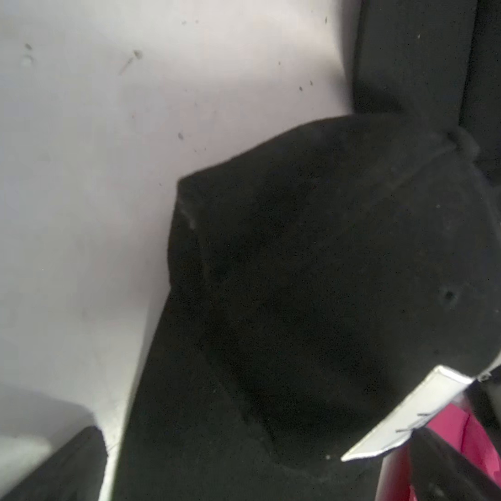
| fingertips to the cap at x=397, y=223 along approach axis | 1.6 cm. |
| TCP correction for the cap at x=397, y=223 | Right by 3.6 cm / up by 6.1 cm. |
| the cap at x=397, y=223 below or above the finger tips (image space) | Above. |
